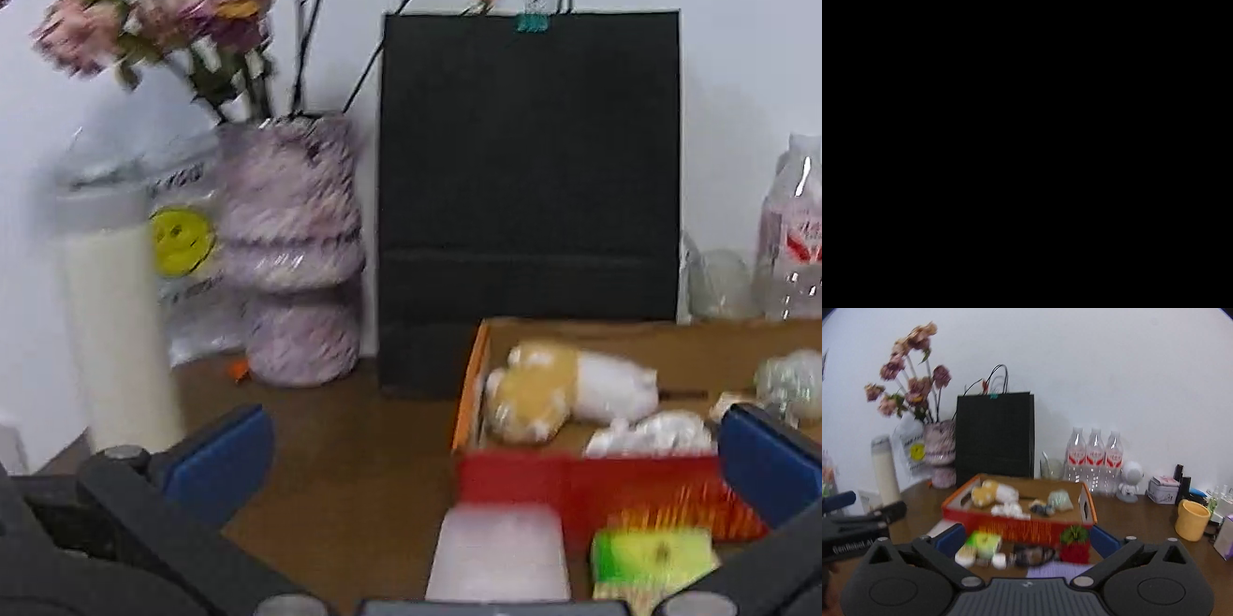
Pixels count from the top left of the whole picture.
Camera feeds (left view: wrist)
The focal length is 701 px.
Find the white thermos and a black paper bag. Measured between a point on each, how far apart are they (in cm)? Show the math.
White thermos: pixel (114, 330), depth ~ 35.0 cm
Black paper bag: pixel (530, 189), depth ~ 57.2 cm
Offset across the image ~ 25.9 cm
Depth offset = 57.2 - 35.0 = 22.2 cm
Straight-line distance = sqrt(offset across the image**2 + depth offset**2) = sqrt(25.9**2 + 22.2**2) = 34.1 cm
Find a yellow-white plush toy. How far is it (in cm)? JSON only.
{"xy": [560, 392], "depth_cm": 50.1}
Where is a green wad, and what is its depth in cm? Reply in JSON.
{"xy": [797, 381], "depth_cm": 50.0}
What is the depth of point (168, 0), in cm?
53.4
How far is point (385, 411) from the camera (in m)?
0.563
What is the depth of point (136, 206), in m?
0.355
